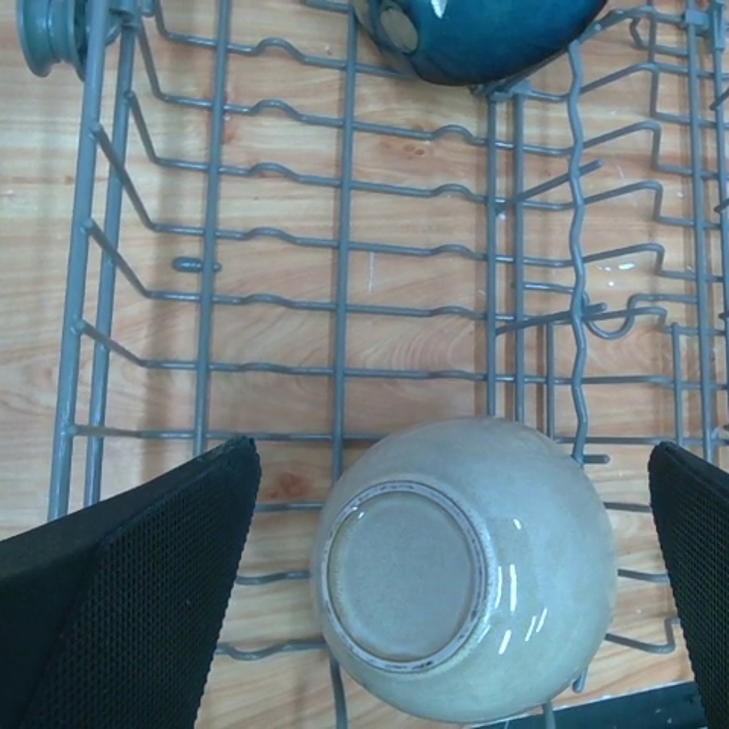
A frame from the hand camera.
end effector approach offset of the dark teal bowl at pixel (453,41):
19 cm.
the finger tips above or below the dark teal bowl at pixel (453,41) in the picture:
Below.
